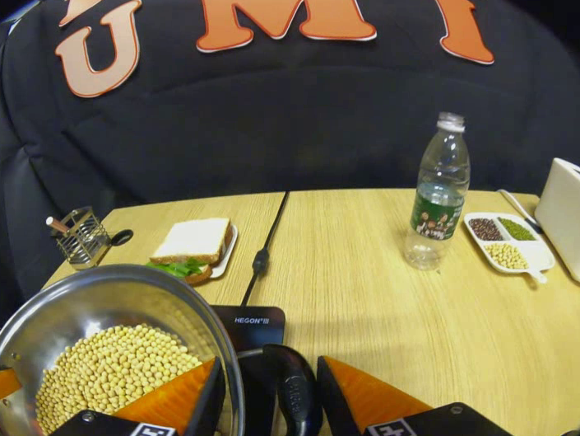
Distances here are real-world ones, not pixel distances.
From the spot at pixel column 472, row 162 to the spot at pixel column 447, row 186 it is 50.1 cm.
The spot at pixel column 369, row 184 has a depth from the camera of 66.1 cm.
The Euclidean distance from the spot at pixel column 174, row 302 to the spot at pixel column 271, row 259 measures 18.0 cm.
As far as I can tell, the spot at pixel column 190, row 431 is 5.9 cm from the camera.
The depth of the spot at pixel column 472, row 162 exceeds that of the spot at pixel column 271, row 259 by 23.0 cm.
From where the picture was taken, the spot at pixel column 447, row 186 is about 24.0 cm away.
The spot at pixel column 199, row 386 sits 9.7 cm from the camera.
